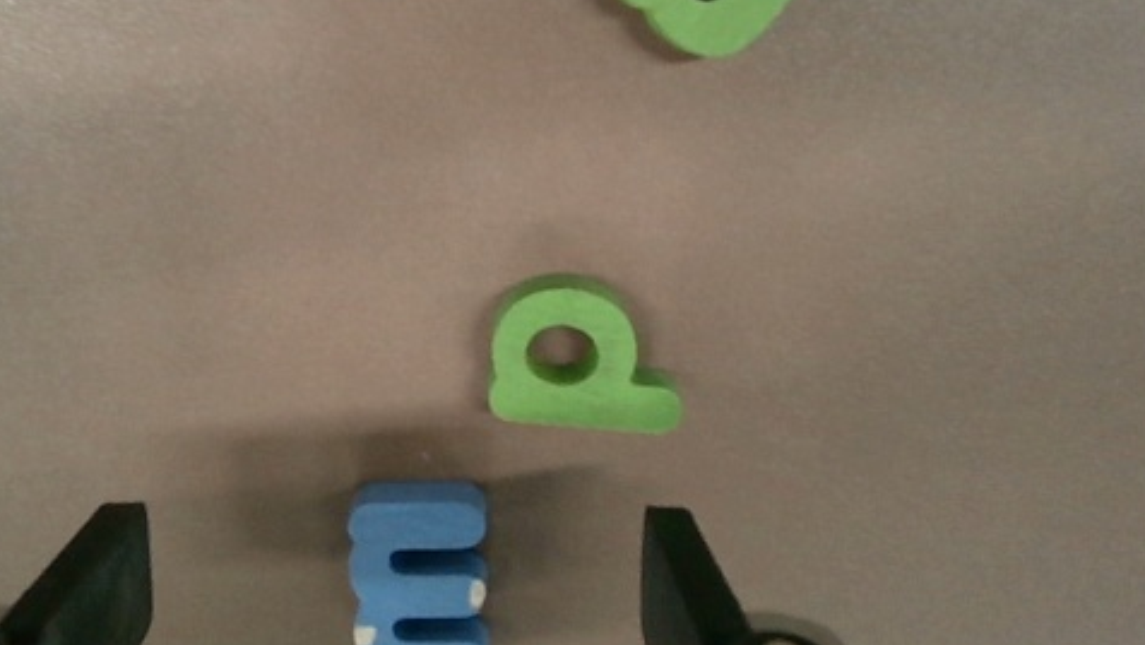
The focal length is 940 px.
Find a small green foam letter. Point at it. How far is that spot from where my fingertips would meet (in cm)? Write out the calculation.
Where the fingertips would meet: pixel (394, 567), depth ≈ 16.4 cm
Small green foam letter: pixel (597, 391), depth ≈ 15.3 cm
Forward = object depth − fingertip depth = 15.3 − 16.4 = -1.1 cm
Right of the fingertips ≈ 3.4 cm
Down from the fingertips ≈ -3.3 cm
Straight-line distance = √(forward² + right² + down²) = √((-1.1)² + 3.4² + (-3.3)²) = 4.9 cm
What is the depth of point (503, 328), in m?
0.152
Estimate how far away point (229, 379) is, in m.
0.163
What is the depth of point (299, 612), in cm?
17.3
